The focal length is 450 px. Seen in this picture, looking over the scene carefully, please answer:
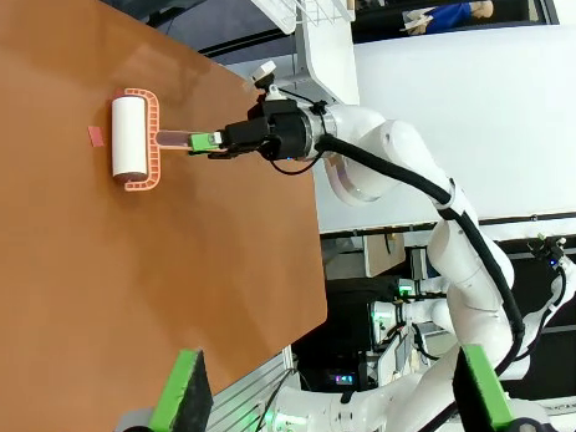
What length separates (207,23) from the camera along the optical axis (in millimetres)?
2148

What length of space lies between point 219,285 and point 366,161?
326 mm

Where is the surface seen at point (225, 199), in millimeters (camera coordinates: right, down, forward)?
(-113, -29, 813)

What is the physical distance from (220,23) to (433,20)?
123.5cm

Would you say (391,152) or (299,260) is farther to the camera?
(299,260)

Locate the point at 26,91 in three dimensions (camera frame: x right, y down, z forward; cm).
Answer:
(-28.6, -13.6, 42.3)

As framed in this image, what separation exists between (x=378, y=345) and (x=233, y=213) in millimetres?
1446

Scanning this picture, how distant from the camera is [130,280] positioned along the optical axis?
55.7 centimetres

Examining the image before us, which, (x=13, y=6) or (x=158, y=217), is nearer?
(x=13, y=6)

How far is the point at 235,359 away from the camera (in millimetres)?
772

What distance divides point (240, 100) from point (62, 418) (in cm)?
68.7

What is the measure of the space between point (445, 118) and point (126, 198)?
5.174ft

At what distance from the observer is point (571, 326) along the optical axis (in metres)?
2.94

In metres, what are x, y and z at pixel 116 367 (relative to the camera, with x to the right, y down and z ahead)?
(-0.214, 0.183, 0.507)

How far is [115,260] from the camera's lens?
21.05 inches

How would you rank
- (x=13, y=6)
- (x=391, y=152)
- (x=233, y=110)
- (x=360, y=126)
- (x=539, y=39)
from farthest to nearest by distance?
(x=539, y=39), (x=233, y=110), (x=360, y=126), (x=391, y=152), (x=13, y=6)

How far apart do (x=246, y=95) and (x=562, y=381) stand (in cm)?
344.0

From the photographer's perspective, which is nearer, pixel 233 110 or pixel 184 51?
pixel 184 51

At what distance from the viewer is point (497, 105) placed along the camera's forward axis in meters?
1.73

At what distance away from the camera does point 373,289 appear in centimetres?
203.3

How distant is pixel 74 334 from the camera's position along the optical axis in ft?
1.49

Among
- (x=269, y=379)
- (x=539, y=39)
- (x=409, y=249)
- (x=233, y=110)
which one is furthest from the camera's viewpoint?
(x=409, y=249)

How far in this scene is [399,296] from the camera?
2074mm
